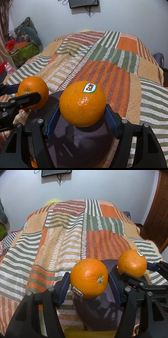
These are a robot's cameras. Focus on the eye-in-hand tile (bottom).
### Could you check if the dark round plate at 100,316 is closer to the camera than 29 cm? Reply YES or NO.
YES

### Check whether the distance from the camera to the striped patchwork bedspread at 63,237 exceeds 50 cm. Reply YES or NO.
NO

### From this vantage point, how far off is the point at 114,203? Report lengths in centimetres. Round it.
Estimated at 113 cm.

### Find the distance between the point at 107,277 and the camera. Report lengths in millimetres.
Estimated at 107 mm.

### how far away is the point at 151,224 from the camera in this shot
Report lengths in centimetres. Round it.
I'd estimate 133 cm.

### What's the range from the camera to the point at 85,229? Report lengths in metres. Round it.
Roughly 0.31 m from the viewpoint.

